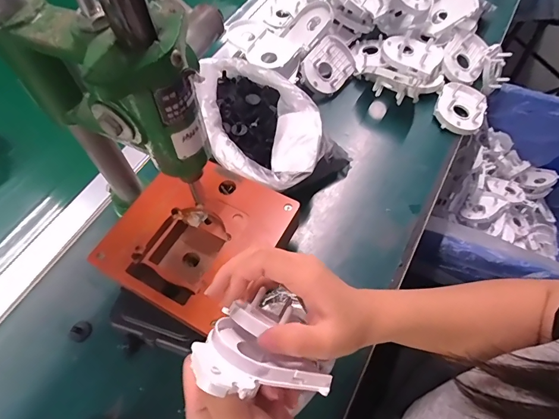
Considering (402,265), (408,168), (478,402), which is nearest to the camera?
(478,402)

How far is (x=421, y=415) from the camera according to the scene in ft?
1.049

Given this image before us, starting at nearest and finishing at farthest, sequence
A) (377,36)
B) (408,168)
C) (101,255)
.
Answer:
1. (101,255)
2. (408,168)
3. (377,36)

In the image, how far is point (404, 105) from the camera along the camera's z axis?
0.528m

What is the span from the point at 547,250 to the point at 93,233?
855 mm

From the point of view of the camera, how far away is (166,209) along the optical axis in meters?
0.374

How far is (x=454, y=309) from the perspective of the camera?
1.072 feet

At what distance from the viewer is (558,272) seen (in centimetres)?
54.3

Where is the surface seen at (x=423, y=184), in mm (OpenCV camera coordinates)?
(177, -31, 459)

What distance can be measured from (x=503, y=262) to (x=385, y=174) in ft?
0.821

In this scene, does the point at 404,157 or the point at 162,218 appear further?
the point at 404,157

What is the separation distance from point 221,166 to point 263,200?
63 millimetres

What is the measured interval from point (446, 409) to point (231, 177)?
284mm

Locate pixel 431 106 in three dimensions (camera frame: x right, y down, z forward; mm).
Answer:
(211, -143, 518)

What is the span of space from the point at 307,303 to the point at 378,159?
0.282 m

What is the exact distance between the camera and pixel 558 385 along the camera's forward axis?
236 millimetres

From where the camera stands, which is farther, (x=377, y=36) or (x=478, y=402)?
(x=377, y=36)

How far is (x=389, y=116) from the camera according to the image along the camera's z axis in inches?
21.36

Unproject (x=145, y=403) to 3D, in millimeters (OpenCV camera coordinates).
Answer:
(-125, 182, 351)

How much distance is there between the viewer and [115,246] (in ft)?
1.171

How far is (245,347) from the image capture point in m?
0.259

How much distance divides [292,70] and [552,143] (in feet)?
1.973

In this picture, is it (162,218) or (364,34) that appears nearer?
(162,218)
